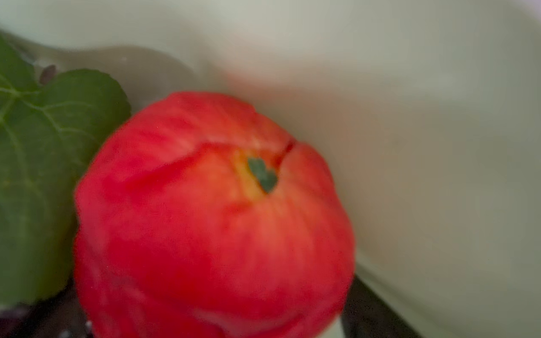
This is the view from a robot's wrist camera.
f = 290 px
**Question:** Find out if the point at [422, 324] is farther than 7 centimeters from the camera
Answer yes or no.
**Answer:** Yes

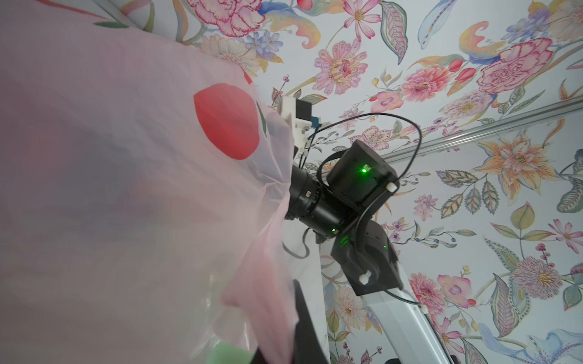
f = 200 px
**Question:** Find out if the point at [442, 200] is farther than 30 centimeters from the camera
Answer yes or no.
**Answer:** Yes

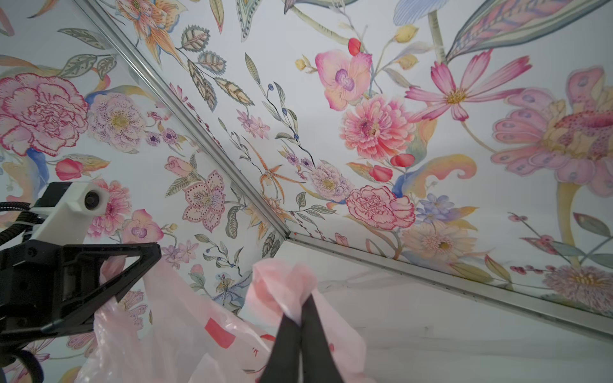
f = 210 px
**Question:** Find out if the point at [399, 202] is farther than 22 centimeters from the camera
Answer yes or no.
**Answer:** Yes

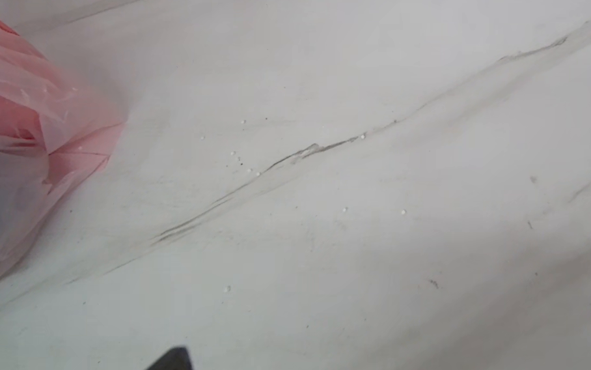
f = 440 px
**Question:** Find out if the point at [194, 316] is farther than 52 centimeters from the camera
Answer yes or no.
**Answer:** No

